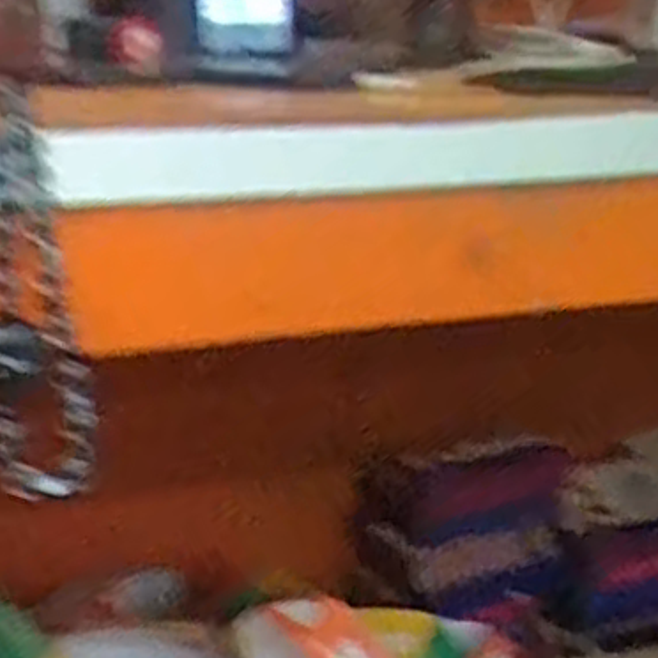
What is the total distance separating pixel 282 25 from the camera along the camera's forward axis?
969mm

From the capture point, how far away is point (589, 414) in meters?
0.935

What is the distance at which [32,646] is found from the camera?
0.700 m

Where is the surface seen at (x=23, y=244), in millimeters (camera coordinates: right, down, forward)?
(-93, -25, 352)

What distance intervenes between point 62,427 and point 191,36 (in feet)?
2.177

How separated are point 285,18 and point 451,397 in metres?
0.347

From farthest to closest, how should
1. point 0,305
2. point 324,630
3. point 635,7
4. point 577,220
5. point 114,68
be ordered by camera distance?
point 635,7
point 114,68
point 324,630
point 577,220
point 0,305

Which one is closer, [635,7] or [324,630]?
[324,630]

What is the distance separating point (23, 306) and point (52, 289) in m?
0.011

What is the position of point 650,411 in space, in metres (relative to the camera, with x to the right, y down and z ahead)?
(0.240, 0.062, 0.883)

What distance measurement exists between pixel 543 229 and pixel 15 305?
183 millimetres

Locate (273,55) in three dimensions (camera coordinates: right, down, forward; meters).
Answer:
(-0.046, -0.224, 0.964)

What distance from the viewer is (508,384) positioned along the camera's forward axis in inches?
37.63

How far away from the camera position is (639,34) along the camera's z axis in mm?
1206

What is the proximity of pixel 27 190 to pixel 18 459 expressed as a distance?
0.084m

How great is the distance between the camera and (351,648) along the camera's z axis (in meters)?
0.673

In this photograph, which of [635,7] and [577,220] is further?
[635,7]

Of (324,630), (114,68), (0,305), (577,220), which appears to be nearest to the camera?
(0,305)

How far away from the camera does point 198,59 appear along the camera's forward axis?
97.4 cm

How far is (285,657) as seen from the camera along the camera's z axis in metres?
0.704

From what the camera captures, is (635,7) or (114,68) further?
(635,7)

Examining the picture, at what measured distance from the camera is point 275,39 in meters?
0.966

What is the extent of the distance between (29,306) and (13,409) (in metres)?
0.033
